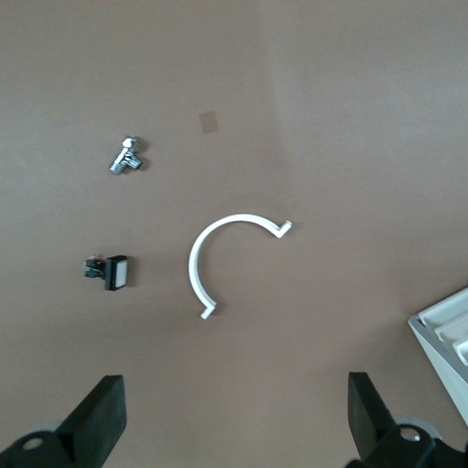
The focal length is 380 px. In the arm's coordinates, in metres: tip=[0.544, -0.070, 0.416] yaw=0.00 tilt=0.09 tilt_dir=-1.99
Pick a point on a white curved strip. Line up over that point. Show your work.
White curved strip: pixel (277, 231)
Spot straight below the gripper: (265, 233)
Offset right in the picture ≈ 0.018 m
Offset up in the picture ≈ 0.005 m
Picture right, in the arm's axes = (cos(yaw), sin(yaw)) = (cos(0.00), sin(0.00)) = (1.000, 0.000)
Picture up, in the arm's axes = (-sin(yaw), cos(yaw)) = (0.000, 1.000)
Move = offset right × picture right + offset up × picture up = 0.018 × (1.000, 0.000) + 0.005 × (0.000, 1.000) = (0.018, 0.005) m
New position = tip + move = (0.544, -0.070) + (0.018, 0.005) = (0.562, -0.065) m
Distance to move = √(0.018² + 0.005²) = 0.019 m
Lined up to begin with (within 0.02 m)? 0.019 < 0.02, so yes
